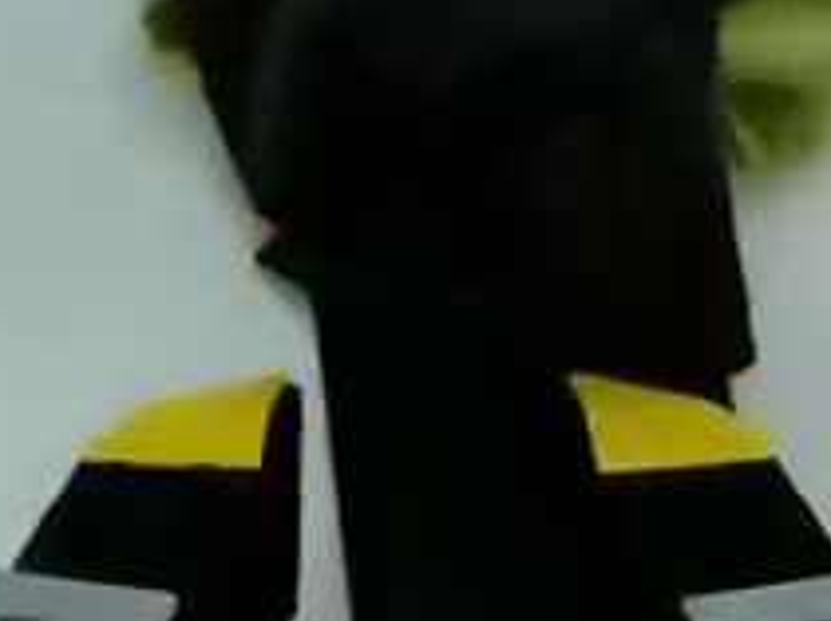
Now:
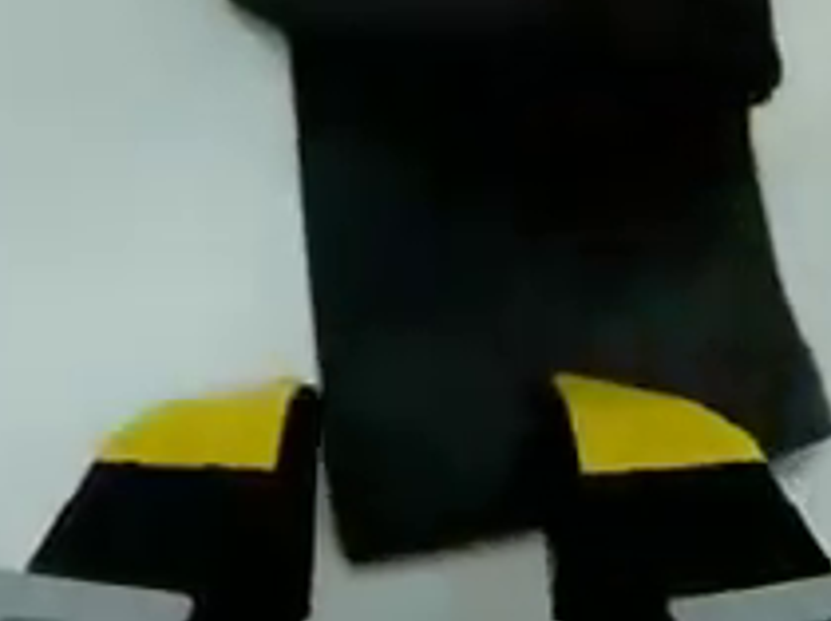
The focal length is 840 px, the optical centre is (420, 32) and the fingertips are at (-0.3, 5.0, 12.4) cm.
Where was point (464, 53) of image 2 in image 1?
[476, 330]
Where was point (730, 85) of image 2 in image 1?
[712, 368]
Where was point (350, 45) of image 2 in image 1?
[376, 314]
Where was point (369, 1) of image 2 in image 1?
[392, 282]
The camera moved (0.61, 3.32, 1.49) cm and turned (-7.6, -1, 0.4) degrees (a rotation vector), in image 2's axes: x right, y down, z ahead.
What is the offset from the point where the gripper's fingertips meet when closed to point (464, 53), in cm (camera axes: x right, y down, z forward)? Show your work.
Match in image 1: (476, 330)
Lens distortion: too large to triangulate
Estimated depth ~ 15.1 cm
Right of the camera = (x - centre x) * depth / focal length = (464 - 420) * 15.1 / 840 = 0.8 cm
Down from the camera = (y - centre y) * depth / focal length = (53 - 32) * 15.1 / 840 = 0.4 cm
From the fingertips = (right, down, depth) - fingertips = (0.8, 0.4, 15.1) - (-0.3, 5.0, 12.4) = (1.1, -4.6, 2.7) cm
Between the fingers? no
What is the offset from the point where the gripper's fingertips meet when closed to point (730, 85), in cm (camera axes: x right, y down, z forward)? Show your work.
Match in image 1: (712, 368)
Lens distortion: too large to triangulate
Estimated depth ~ 14.9 cm
Right of the camera ~ 5.8 cm
Down from the camera ~ 1.0 cm
From the fingertips = (right, down, depth) - fingertips = (5.8, 1.0, 14.9) - (-0.3, 5.0, 12.4) = (6.1, -4.0, 2.5) cm
Between the fingers? no
